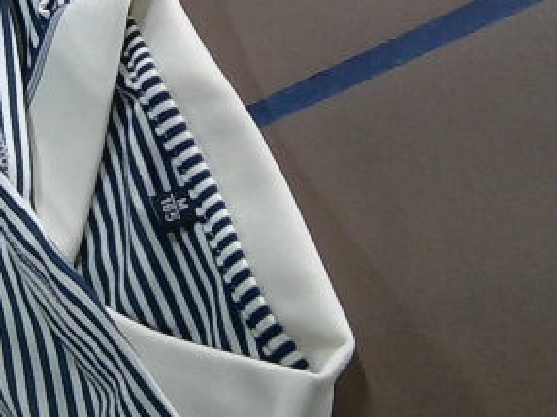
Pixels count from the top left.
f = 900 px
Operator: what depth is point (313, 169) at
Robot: Approx. 30.6 centimeters.
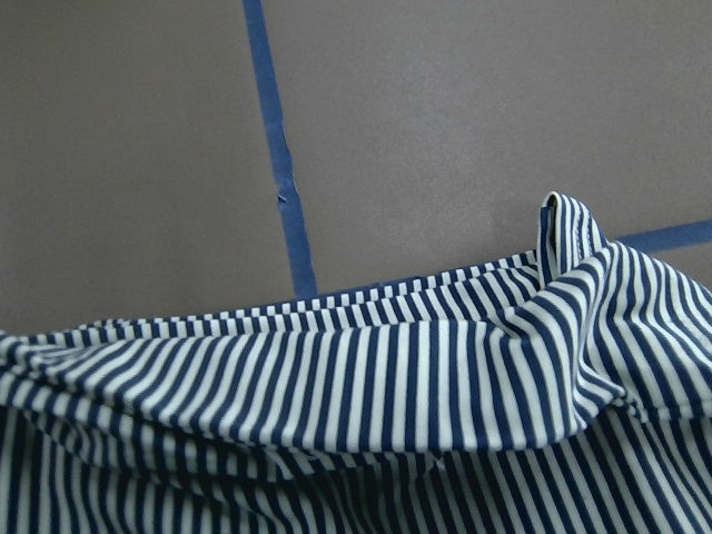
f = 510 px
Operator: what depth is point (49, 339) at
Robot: Approx. 20.7 centimeters.
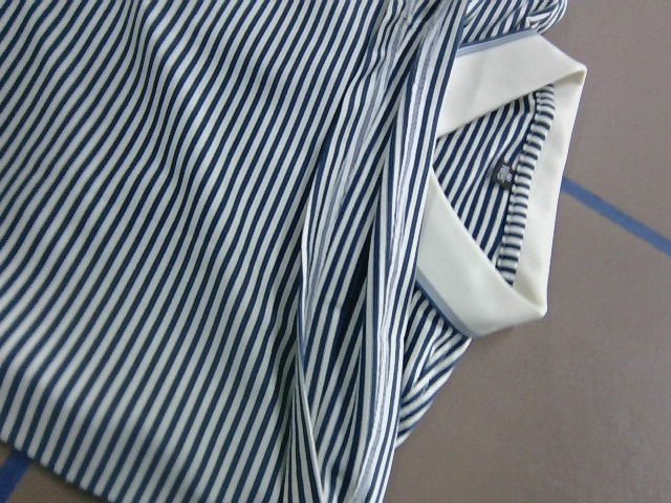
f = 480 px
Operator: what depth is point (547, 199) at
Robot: Approx. 28.5 centimeters.
